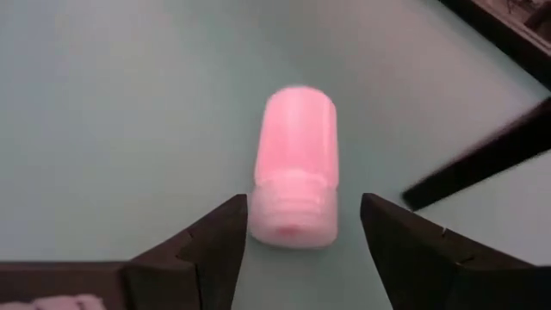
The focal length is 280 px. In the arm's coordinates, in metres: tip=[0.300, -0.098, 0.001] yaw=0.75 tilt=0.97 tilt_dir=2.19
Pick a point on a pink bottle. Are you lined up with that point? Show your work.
Pink bottle: at (294, 203)
Going straight down, the gripper lands at: (303, 203)
Gap right in the picture ≈ -0.006 m
Gap up in the picture ≈ -0.004 m
Picture right, in the arm's axes = (cos(yaw), sin(yaw)) = (cos(0.75), sin(0.75)) = (0.732, 0.682)
Picture up, in the arm's axes = (-sin(yaw), cos(yaw)) = (-0.682, 0.732)
Move = gap right × picture right + gap up × picture up = -0.006 × (0.732, 0.682) + (-0.004) × (-0.682, 0.732) = (-0.002, -0.007) m
Goal = tip + move = (0.300, -0.098) + (-0.002, -0.007) = (0.298, -0.105) m
Distance to move = √((-0.002)² + (-0.007)²) = 0.007 m
Lined up (within 0.02 m)? 0.007 < 0.02, so yes
